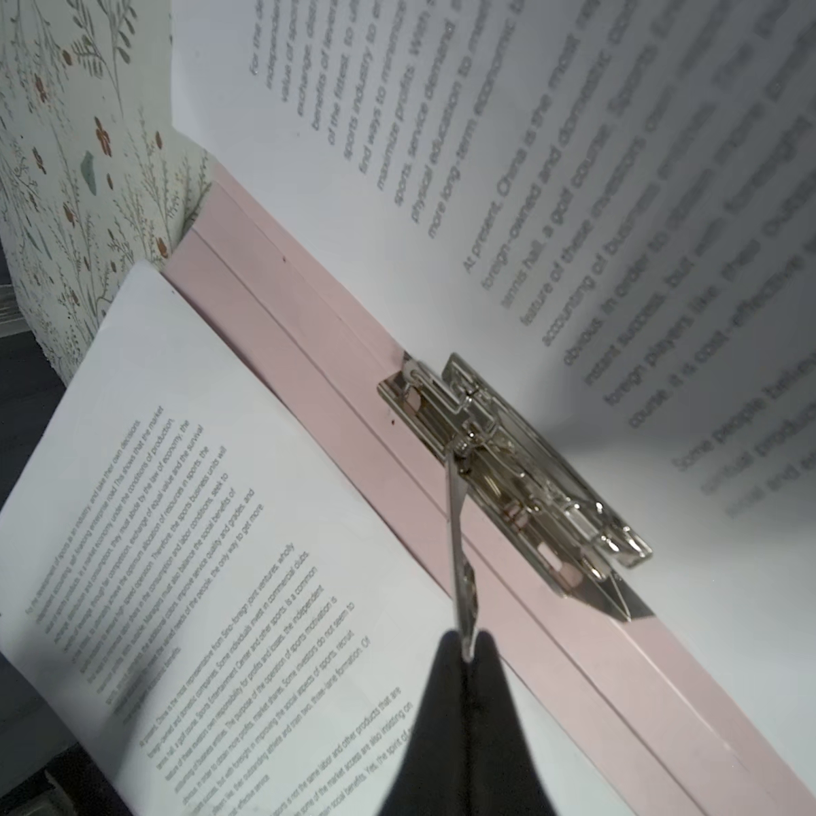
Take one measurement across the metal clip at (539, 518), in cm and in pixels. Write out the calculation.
True size ≈ 9.3 cm
Endpoints: (396, 374), (636, 617)
Apparent size = √((636 − 396)² + (617 − 374)²) = 342 px
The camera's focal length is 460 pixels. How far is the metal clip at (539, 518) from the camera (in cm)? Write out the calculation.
Distance = focal length × true size ÷ apparent size = 460 × 9.3 ÷ 342 = 12.5 cm
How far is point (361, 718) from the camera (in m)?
0.171
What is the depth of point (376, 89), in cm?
11.5
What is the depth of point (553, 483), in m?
0.120
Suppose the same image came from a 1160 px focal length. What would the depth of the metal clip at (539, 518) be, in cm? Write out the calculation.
Distance = focal length × true size ÷ apparent size = 1160 × 9.3 ÷ 342 = 31.5 cm
